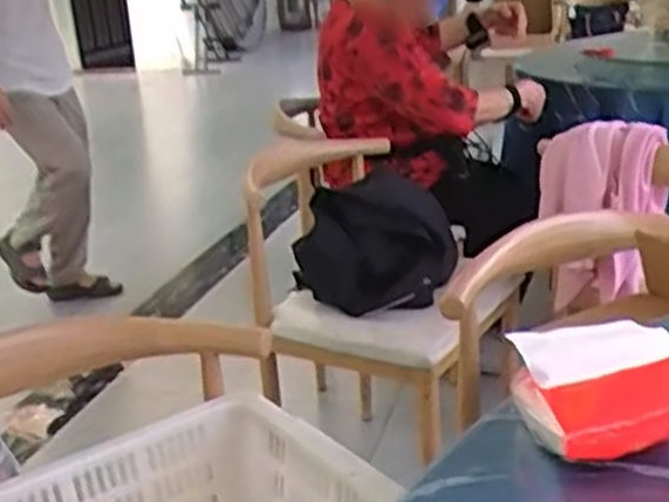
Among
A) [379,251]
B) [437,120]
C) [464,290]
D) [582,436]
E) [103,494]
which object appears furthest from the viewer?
[437,120]

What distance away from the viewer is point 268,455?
0.998 meters

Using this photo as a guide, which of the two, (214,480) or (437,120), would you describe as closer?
(214,480)

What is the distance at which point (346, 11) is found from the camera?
1934 mm

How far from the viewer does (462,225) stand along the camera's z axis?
85.16 inches

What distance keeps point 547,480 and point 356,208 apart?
1105 mm

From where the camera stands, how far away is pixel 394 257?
1.608 metres

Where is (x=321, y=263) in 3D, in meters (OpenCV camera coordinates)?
(-0.025, 0.024, 1.728)

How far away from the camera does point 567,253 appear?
1188mm

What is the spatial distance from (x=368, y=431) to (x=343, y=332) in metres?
0.693

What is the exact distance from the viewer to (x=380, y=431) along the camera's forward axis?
7.321 ft

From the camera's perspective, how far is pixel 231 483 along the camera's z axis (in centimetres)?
100.5

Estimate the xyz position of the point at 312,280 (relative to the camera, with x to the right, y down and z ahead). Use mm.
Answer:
(-43, 59, 1754)

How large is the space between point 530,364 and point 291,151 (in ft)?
4.299

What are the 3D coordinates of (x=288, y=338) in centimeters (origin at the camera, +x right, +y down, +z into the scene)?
(-8.2, 15.8, 161.5)

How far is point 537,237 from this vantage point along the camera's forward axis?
3.742ft

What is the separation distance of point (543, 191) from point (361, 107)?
0.564 m

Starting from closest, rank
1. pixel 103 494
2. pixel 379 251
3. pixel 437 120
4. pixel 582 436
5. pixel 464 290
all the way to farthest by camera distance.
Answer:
pixel 582 436 < pixel 103 494 < pixel 464 290 < pixel 379 251 < pixel 437 120

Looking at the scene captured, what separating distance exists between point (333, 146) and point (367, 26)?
0.301 m

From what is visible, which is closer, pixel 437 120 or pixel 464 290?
pixel 464 290

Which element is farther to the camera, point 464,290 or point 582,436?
point 464,290

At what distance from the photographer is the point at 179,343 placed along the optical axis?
99.3cm

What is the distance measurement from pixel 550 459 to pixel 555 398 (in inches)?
1.94
